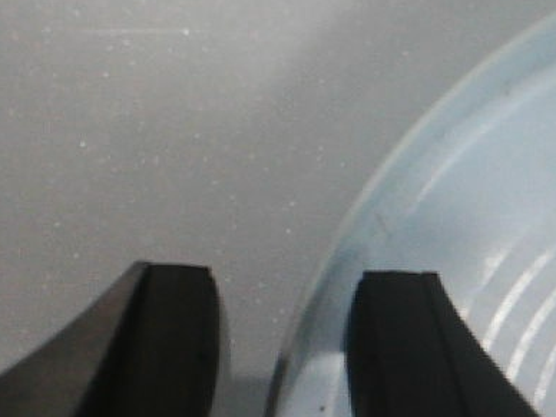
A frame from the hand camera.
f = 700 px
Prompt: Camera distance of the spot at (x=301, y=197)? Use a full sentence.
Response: The spot at (x=301, y=197) has a depth from the camera of 13 centimetres.

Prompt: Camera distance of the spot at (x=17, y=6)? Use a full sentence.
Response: The spot at (x=17, y=6) has a depth from the camera of 12 centimetres.

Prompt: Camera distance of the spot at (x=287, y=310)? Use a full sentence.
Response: The spot at (x=287, y=310) has a depth from the camera of 13 centimetres.

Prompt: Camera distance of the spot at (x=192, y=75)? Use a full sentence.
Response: The spot at (x=192, y=75) has a depth from the camera of 12 centimetres.

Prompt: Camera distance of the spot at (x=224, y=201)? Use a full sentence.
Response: The spot at (x=224, y=201) has a depth from the camera of 12 centimetres.

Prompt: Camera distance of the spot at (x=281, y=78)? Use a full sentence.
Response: The spot at (x=281, y=78) has a depth from the camera of 12 centimetres.

